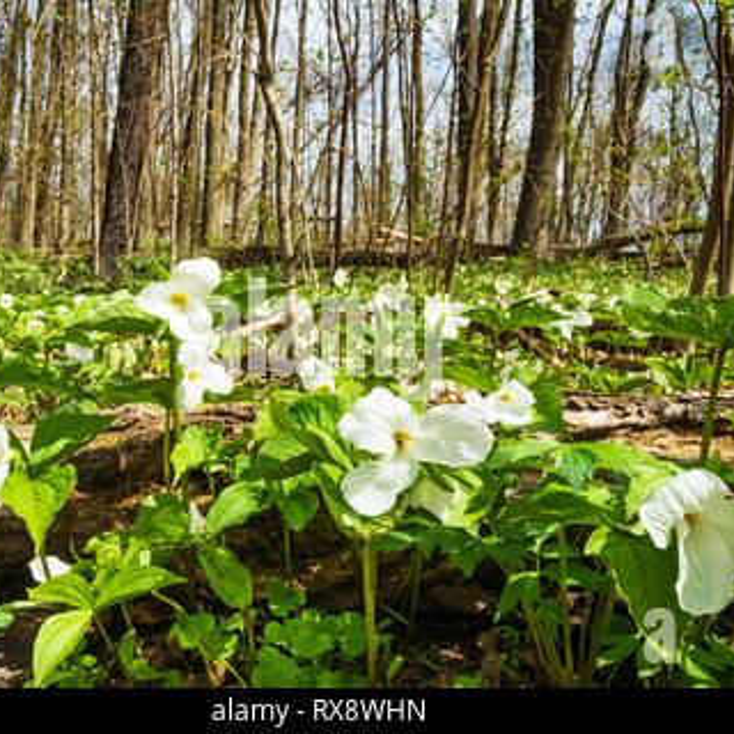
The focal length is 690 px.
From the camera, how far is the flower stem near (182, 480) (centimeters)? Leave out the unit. 60.0
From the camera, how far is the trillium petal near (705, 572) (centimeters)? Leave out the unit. 37.1
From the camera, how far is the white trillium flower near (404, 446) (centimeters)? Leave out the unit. 39.1
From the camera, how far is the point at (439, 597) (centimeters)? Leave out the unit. 61.7
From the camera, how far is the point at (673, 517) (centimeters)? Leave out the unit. 36.6
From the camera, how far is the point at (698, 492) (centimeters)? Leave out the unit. 36.6
